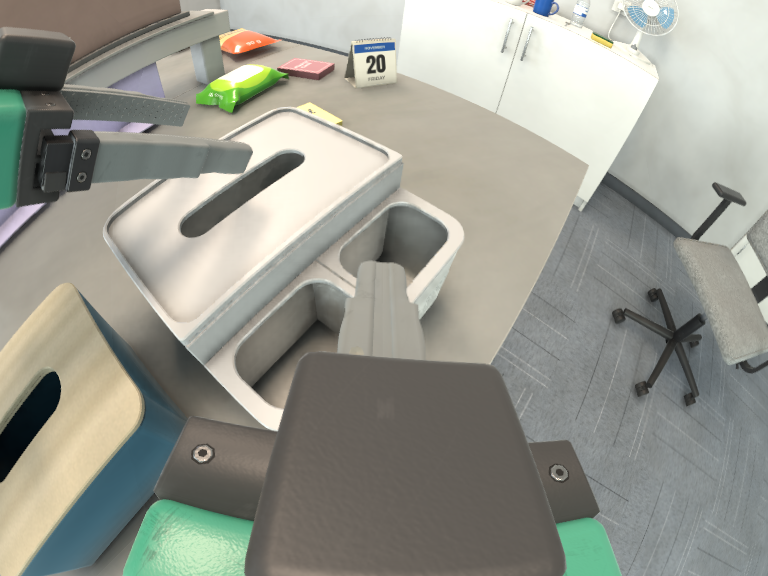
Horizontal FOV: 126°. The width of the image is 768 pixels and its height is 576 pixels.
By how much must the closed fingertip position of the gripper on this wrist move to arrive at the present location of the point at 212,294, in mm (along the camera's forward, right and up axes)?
(-9, -84, -8)

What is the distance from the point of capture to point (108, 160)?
100mm

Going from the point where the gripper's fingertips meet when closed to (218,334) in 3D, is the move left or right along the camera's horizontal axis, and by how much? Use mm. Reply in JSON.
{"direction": "left", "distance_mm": 83}

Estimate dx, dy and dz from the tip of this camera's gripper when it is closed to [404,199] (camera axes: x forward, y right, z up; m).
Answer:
(0.073, 0.016, 0.058)

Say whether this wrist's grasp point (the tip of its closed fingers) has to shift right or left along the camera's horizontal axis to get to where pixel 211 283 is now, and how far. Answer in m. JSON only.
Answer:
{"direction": "left", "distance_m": 0.087}

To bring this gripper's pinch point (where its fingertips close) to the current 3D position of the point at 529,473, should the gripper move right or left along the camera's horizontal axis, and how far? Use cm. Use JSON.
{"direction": "right", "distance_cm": 1.8}

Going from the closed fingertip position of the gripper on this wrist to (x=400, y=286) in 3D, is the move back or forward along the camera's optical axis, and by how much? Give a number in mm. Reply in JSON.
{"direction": "back", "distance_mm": 25}

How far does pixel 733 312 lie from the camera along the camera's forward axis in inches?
27.96

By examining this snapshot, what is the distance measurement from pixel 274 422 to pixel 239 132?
0.210m

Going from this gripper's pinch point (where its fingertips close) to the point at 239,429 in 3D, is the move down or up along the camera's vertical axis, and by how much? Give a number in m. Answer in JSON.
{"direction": "down", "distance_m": 0.032}

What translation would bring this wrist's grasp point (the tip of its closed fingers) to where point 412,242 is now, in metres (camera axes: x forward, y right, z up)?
(0.109, 0.024, 0.032)

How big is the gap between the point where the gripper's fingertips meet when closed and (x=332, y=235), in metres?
0.056

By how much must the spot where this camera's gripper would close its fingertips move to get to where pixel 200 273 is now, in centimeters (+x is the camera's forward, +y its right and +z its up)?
(-0.3, -9.5, 0.3)

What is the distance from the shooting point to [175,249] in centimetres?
17.2

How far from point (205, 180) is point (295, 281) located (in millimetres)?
97

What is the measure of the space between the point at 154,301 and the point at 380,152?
0.174m

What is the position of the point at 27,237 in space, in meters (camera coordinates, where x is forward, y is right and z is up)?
(0.292, -0.487, 0.069)

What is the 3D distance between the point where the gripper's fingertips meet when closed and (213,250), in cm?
9.3

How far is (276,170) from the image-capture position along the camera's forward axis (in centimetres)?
29.6

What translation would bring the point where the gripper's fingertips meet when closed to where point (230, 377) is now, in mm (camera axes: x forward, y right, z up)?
(-7, -77, -51)
